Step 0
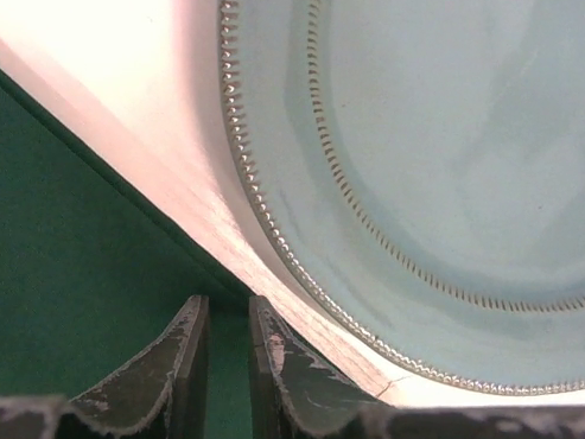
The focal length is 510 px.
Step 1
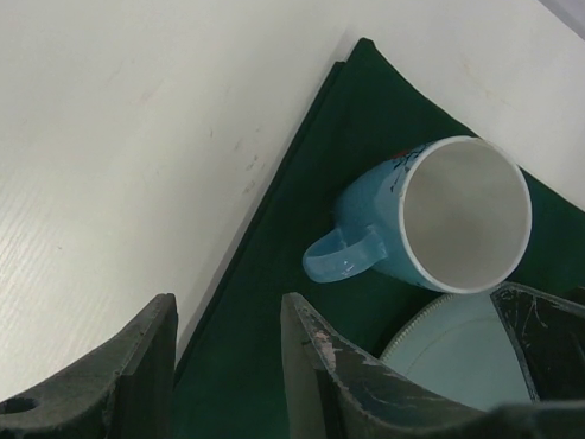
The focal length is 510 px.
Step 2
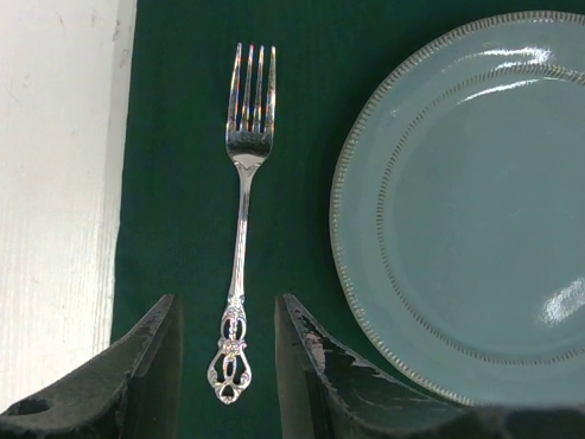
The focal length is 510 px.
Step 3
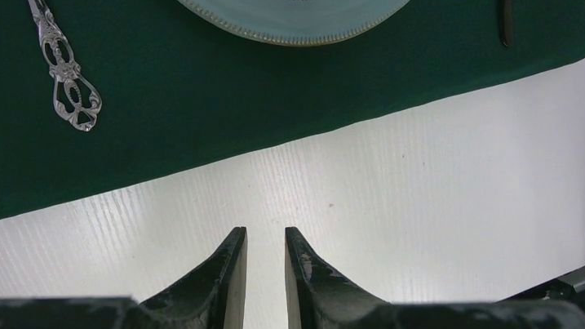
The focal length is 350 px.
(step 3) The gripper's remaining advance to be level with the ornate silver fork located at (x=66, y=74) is 4 inches.
